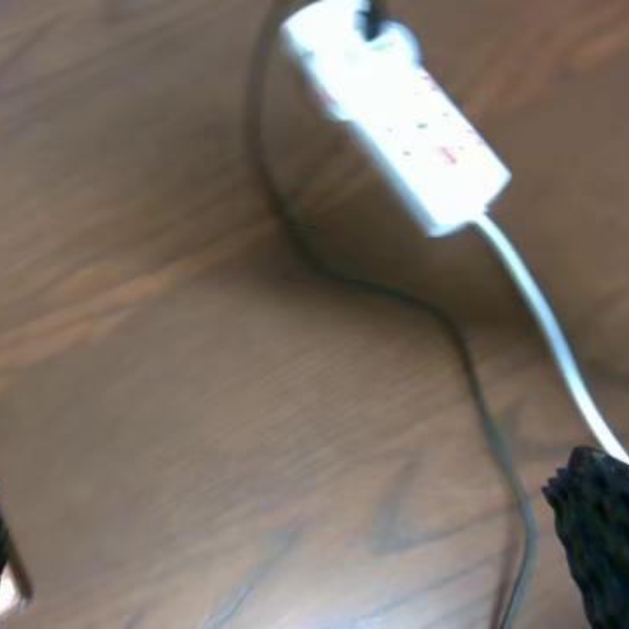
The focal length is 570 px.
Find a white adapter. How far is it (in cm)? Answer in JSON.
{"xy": [378, 93], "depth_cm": 38.6}
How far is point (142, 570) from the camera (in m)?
0.360
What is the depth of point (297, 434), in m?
0.373
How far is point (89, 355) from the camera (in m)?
0.407
